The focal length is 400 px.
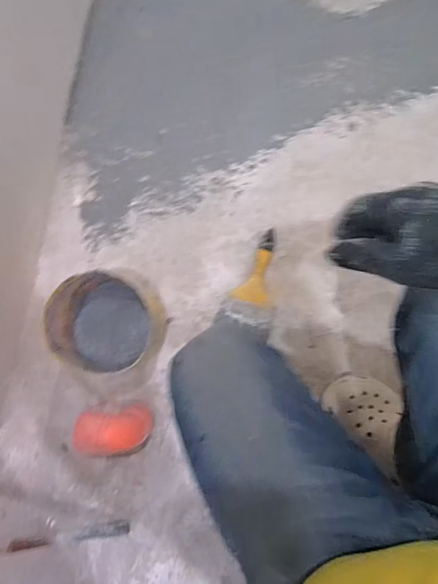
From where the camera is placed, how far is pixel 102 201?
80.4cm

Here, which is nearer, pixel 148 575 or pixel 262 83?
pixel 148 575

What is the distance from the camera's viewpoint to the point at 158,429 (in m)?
0.739

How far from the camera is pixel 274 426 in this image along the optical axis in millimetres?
431

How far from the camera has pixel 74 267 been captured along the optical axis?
785 mm

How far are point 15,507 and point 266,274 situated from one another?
623 mm

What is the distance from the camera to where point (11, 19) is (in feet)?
2.167

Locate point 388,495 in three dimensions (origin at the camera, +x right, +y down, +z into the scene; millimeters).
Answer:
(165, 197, 391)

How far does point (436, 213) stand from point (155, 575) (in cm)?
74.0

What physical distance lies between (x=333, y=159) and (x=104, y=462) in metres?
0.722

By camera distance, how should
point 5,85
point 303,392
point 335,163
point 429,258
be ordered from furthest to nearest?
1. point 335,163
2. point 5,85
3. point 303,392
4. point 429,258

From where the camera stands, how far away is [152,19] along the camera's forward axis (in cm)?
84.8

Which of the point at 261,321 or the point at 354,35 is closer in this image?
the point at 261,321

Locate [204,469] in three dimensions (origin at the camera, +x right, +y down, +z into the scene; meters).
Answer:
(-0.017, 0.200, 0.453)

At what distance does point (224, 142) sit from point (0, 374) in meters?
0.615

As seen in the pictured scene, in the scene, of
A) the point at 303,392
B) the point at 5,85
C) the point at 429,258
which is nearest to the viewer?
the point at 429,258

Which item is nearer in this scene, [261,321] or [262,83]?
[261,321]

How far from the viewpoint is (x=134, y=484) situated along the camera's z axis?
727 mm

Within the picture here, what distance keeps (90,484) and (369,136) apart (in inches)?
33.52

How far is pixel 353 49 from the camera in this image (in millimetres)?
817

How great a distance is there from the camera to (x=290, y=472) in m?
0.408

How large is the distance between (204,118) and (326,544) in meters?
0.749

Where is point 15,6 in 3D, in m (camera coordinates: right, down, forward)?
(-0.334, -0.469, 0.661)
